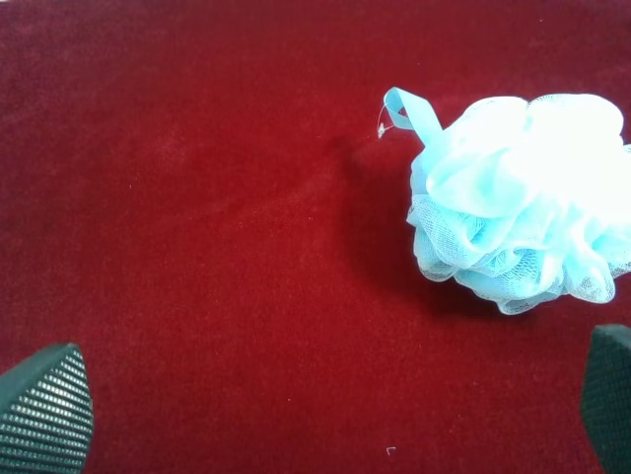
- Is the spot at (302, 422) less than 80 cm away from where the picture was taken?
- Yes
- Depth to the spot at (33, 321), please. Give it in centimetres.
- 39.9 cm
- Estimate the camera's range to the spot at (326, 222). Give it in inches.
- 17.1 in
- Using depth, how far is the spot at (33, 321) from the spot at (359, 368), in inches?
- 8.5 in
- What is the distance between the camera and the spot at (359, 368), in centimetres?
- 37.5 cm
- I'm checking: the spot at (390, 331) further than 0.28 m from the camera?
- Yes
